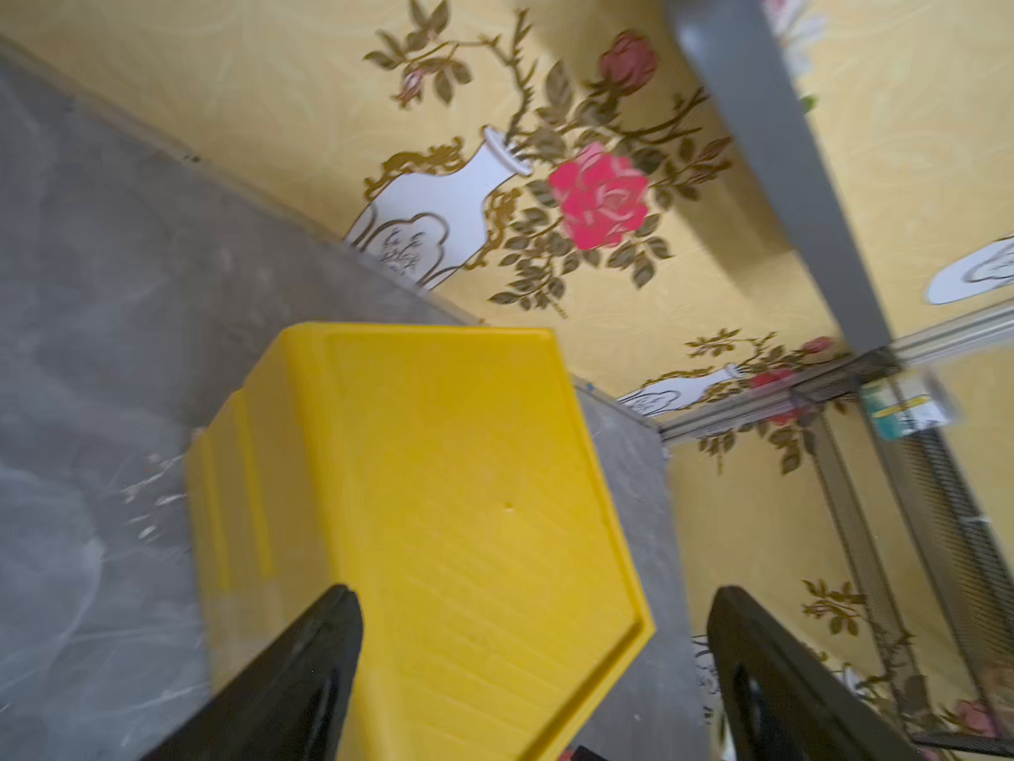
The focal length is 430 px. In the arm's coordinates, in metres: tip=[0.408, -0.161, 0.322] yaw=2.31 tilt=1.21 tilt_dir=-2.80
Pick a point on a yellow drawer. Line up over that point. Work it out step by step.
Yellow drawer: pixel (393, 466)
Where the gripper would land: (188, 644)
Error right in the picture ≈ 0.009 m
Error up in the picture ≈ 0.057 m
Picture right, in the arm's axes = (cos(yaw), sin(yaw)) = (cos(2.31), sin(2.31)) = (-0.674, 0.739)
Picture up, in the arm's axes = (-sin(yaw), cos(yaw)) = (-0.739, -0.674)
Move = error right × picture right + error up × picture up = 0.009 × (-0.674, 0.739) + 0.057 × (-0.739, -0.674) = (-0.048, -0.032) m
Target = tip + move = (0.408, -0.161) + (-0.048, -0.032) = (0.360, -0.193) m
Distance to move = √((-0.048)² + (-0.032)²) = 0.058 m
Lined up already (within 0.02 m)? 0.058 ≥ 0.02, so no
